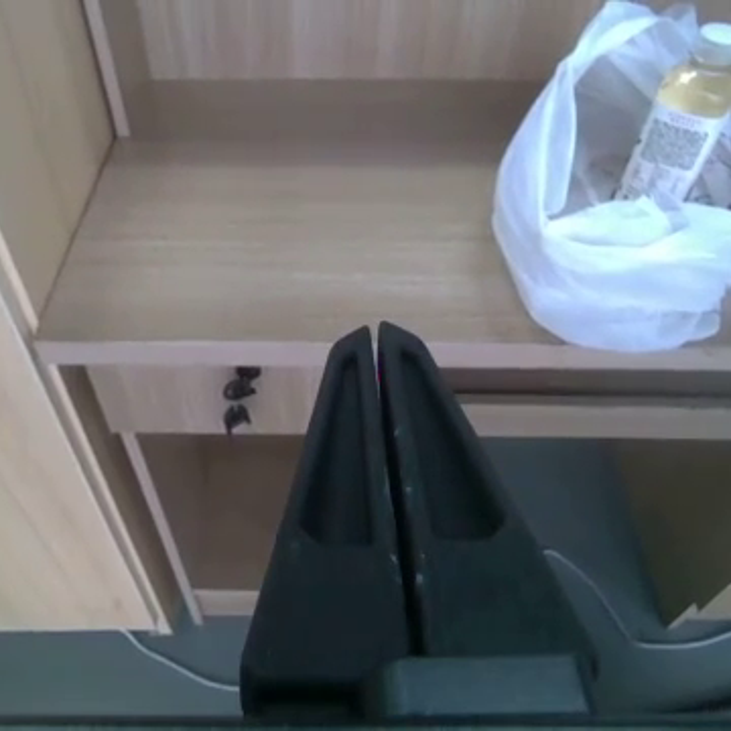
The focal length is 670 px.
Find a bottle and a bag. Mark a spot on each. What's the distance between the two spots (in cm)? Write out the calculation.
Bottle: at (699, 92), depth ~ 50.4 cm
Bag: at (626, 267), depth ~ 44.5 cm
Difference across the image ~ 16.7 cm
Depth difference = 50.4 - 44.5 = 5.9 cm
Distance = sqrt(difference across the image**2 + depth difference**2) = sqrt(16.7**2 + 5.9**2) = 17.7 cm
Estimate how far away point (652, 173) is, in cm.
54.9
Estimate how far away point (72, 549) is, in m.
0.731
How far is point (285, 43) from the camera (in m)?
0.717
